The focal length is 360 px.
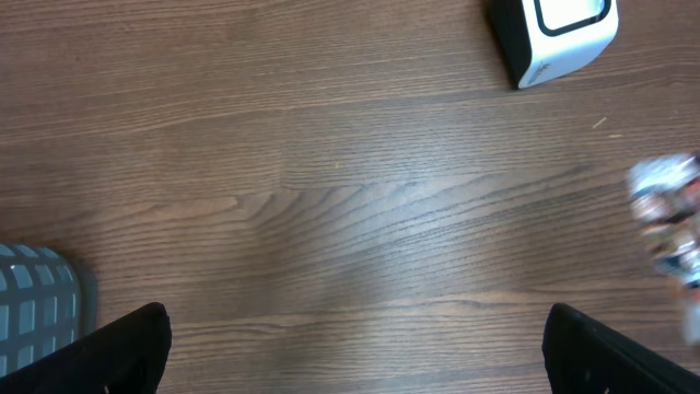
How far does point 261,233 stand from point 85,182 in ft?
0.635

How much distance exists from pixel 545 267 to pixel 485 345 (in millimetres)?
100

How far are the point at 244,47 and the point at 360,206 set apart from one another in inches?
8.46

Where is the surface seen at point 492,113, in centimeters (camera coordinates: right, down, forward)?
(15.1, -9.1, 38.0)

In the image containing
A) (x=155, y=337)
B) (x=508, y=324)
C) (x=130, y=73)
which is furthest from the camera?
(x=130, y=73)

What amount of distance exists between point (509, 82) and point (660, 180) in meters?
0.189

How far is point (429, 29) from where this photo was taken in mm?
391

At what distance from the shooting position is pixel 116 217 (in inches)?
14.29

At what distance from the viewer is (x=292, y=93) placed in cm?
38.0

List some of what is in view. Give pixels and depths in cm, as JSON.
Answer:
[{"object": "bag", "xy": [667, 219], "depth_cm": 36.8}, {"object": "scanner", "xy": [552, 32], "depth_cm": 32.0}]

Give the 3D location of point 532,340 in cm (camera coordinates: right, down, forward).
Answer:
(4.6, 3.7, 9.0)

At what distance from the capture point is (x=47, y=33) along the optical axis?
38.7 centimetres

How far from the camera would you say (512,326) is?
1.158 feet

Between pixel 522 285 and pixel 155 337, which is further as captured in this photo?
pixel 522 285

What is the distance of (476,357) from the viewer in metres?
0.349

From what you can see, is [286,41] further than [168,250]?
Yes

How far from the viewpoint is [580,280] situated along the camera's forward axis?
0.359 meters

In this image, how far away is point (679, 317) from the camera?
1.166 feet
